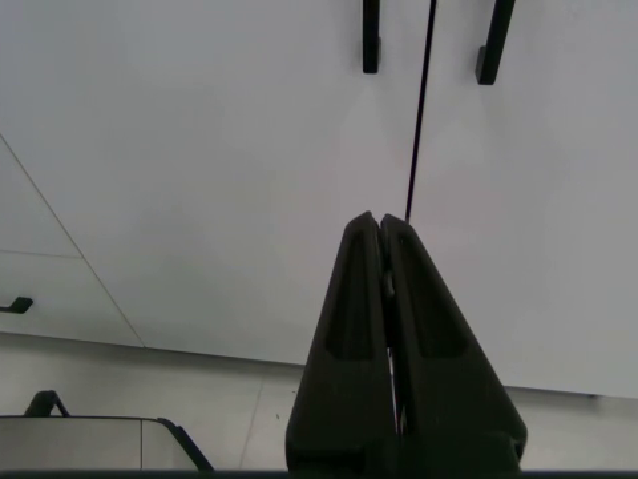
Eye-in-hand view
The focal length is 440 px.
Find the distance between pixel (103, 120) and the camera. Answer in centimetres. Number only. 36.6
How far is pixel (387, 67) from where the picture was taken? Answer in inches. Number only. 11.6
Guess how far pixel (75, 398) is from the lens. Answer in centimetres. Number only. 75.0
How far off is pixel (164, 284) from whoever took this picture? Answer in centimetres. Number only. 56.1
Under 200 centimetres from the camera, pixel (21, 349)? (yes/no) Yes.
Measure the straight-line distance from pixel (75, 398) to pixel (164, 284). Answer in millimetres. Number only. 352
